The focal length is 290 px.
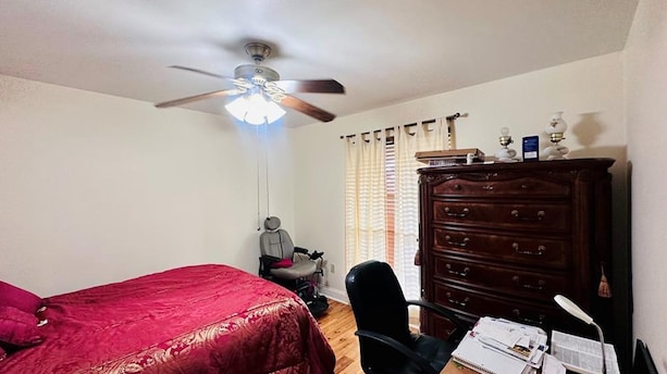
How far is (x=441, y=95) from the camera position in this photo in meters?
2.85

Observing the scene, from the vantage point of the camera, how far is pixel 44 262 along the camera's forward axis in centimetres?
237

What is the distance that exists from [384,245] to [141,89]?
290 cm

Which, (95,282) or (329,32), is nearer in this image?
(329,32)

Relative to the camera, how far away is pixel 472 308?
2073 mm

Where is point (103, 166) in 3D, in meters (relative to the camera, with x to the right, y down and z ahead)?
(-2.20, -0.19, 2.69)

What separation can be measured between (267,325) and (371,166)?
6.99ft

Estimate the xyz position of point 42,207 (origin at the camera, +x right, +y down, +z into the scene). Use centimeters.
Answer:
(-246, 17, 238)

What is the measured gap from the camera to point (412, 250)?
10.00ft

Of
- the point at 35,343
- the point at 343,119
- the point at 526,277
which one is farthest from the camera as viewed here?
the point at 343,119

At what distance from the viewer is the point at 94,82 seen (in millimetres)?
2390

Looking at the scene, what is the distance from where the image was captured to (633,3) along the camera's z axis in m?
1.46

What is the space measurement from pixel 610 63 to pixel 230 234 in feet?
12.8

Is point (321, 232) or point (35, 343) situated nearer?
point (35, 343)

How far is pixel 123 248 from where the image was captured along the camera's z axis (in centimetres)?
278

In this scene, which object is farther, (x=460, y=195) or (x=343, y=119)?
(x=343, y=119)

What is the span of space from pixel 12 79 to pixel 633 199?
4416 millimetres

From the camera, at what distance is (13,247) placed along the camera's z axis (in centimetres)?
224

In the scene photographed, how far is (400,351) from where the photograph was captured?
4.61 feet

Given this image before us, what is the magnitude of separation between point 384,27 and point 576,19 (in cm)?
104

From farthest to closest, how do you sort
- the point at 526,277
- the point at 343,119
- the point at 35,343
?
the point at 343,119
the point at 526,277
the point at 35,343

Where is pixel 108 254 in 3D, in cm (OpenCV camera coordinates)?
(-216, 65, 269)

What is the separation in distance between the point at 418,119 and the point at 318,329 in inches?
88.0
